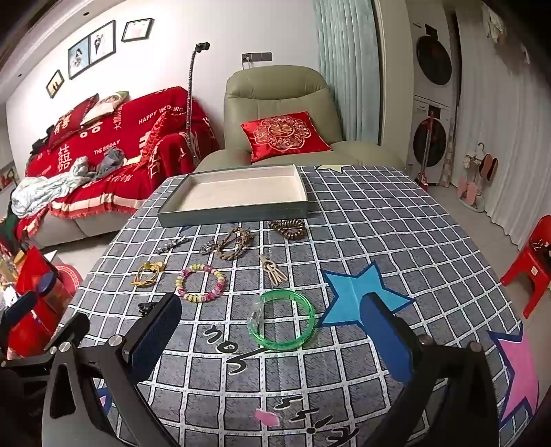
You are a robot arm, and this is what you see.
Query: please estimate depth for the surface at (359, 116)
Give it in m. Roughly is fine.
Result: About 1.11 m
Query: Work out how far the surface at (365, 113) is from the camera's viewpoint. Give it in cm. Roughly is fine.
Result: About 104 cm
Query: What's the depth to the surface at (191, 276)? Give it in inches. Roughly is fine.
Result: About 11 in
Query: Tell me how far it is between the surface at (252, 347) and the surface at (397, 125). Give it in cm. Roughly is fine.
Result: About 147 cm
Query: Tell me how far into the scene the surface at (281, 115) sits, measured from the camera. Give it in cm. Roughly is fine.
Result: About 112 cm
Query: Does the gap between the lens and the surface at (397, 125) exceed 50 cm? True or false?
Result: True
